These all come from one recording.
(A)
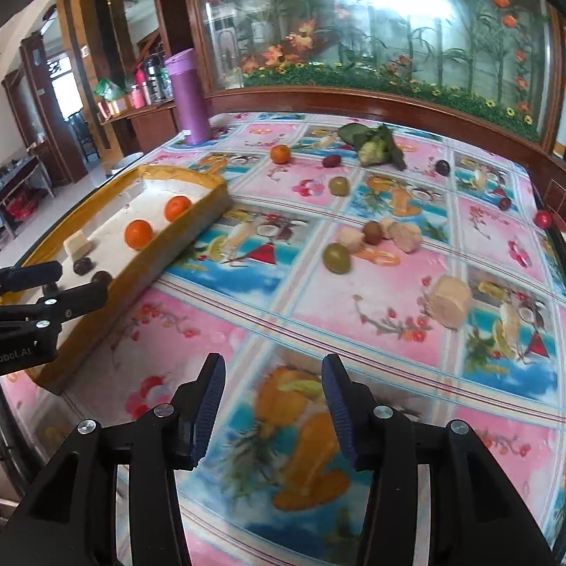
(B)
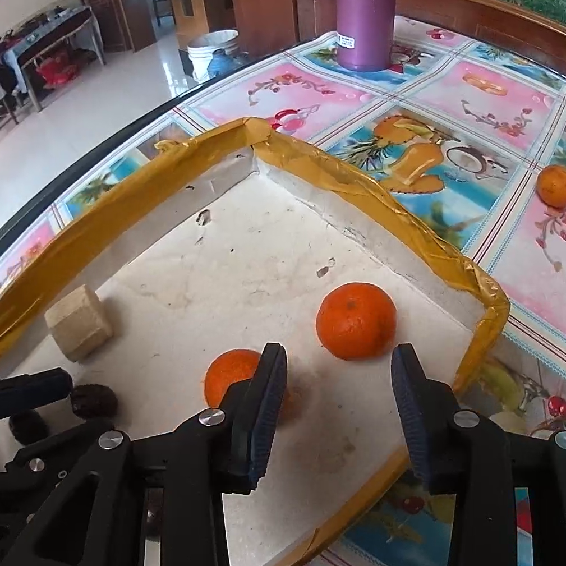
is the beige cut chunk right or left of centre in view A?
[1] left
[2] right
2
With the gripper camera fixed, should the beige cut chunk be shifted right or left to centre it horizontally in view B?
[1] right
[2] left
1
